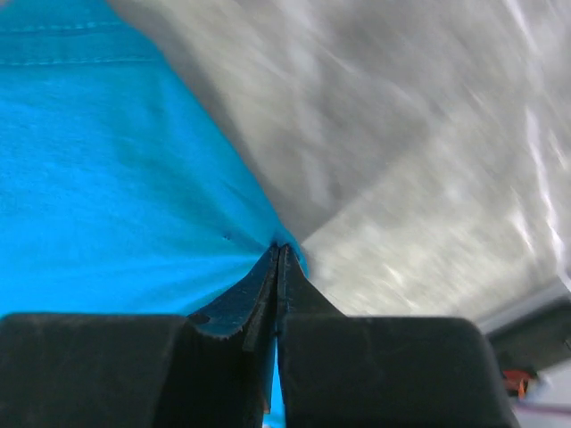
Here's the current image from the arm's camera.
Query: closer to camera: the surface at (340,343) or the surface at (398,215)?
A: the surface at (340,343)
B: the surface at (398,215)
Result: A
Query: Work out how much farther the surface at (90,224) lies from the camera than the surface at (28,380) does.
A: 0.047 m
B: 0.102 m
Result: B
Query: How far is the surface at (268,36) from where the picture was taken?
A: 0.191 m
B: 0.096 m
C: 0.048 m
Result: B
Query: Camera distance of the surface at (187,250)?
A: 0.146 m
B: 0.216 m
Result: A
